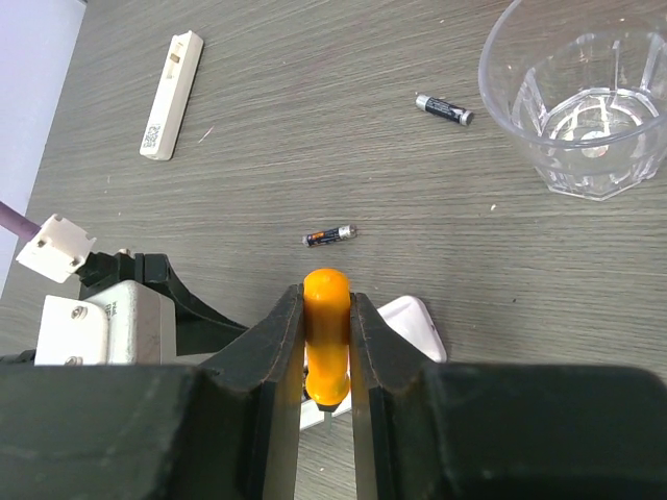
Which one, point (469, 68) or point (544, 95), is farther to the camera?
point (469, 68)

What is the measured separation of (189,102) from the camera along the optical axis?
458 mm

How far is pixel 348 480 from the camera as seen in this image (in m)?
0.260

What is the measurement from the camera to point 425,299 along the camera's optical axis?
259mm

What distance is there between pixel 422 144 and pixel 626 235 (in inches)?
5.32

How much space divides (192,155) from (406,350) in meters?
0.401

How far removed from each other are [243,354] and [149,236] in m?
0.404

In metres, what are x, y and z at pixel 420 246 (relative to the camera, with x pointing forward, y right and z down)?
(0.269, 0.056, -0.002)

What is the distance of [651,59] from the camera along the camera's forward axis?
0.621 ft

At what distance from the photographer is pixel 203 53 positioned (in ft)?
1.524

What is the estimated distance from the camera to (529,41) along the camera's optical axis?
188 millimetres

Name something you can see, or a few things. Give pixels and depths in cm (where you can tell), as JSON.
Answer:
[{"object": "screwdriver", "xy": [327, 344], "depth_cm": 13.7}, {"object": "glass", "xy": [593, 117]}]

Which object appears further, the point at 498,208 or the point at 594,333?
the point at 498,208

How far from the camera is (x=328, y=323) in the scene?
0.131 metres

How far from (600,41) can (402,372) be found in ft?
0.667

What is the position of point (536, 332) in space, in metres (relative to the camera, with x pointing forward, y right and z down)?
(0.221, 0.109, 0.045)

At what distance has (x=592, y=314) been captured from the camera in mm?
208

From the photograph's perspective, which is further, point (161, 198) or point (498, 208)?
point (161, 198)
